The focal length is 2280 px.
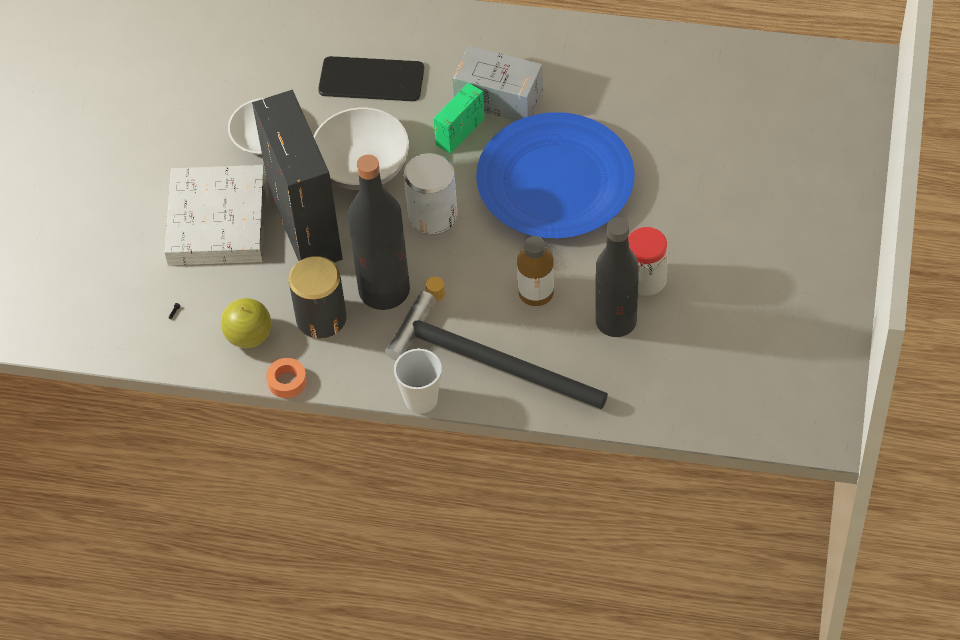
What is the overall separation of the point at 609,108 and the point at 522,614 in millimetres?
937

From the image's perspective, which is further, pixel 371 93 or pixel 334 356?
pixel 371 93

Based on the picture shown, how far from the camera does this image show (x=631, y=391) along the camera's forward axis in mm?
3235

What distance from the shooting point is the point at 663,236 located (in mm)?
3265

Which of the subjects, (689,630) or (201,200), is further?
(689,630)

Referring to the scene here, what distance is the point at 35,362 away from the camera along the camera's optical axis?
3.302 metres

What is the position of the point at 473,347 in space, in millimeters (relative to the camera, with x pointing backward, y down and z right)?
(-3257, 39, -9)

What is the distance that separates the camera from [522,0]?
470.8 centimetres

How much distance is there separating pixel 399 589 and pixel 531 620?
0.780 feet

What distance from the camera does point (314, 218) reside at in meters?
3.277

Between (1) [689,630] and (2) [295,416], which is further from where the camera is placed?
(2) [295,416]

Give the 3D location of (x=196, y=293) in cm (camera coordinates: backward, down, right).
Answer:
(-335.9, -3.9, -41.8)

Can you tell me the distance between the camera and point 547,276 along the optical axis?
3.271 meters

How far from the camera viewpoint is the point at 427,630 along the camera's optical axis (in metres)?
3.918

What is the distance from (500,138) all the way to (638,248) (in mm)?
341

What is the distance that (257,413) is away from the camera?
164.39 inches

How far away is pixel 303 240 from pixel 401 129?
26.8cm

